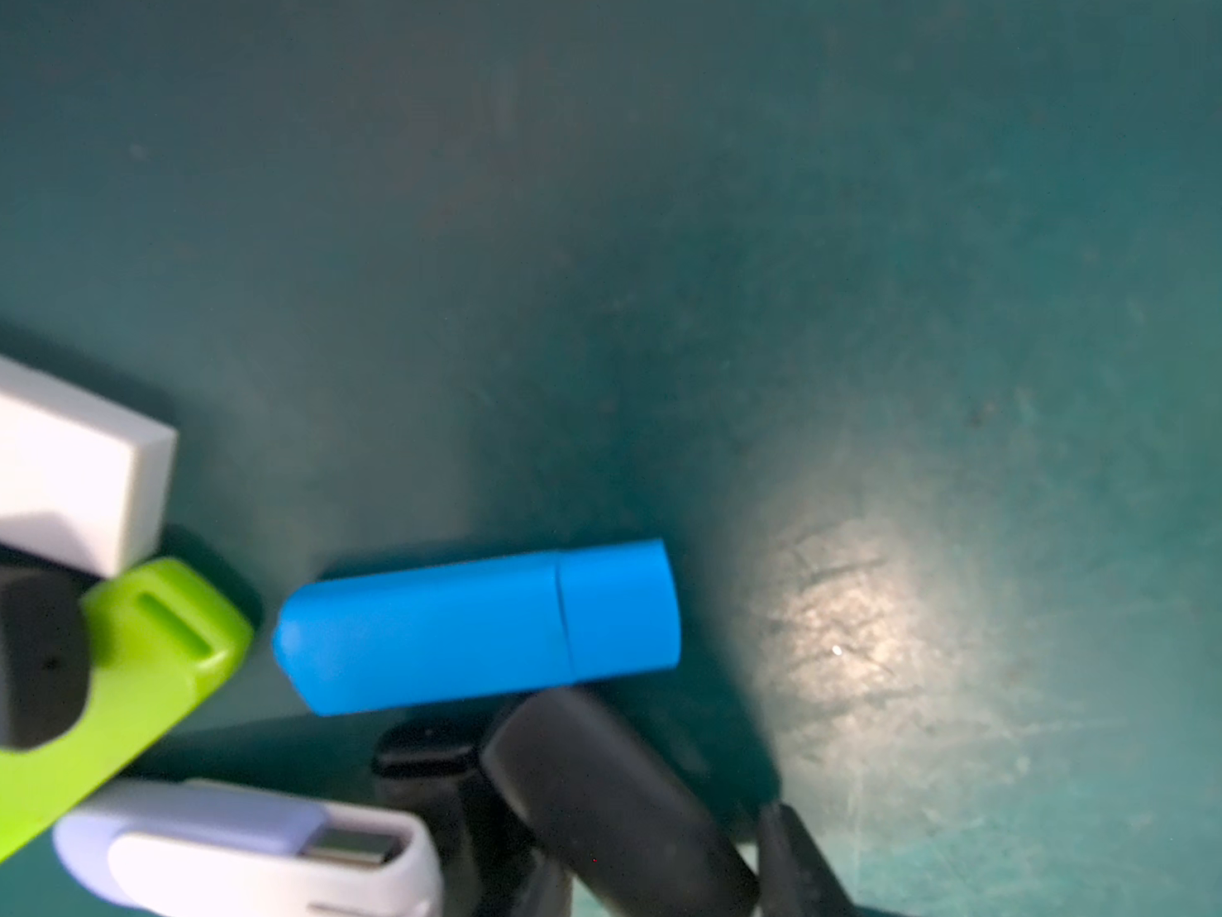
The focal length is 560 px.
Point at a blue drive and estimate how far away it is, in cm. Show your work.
Position in the image: (541, 619)
Endpoints: (276, 655), (676, 602)
Size in the image = sqrt((676 - 276)^2 + (655 - 602)^2) = 403 px
Physical size ≈ 5.4 cm
Depth = focal length * physical size / size in the image = 560 * 5.4 / 403 = 7.5 cm
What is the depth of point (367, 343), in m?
0.066
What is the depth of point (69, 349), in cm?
6.5
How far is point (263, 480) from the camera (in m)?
0.072
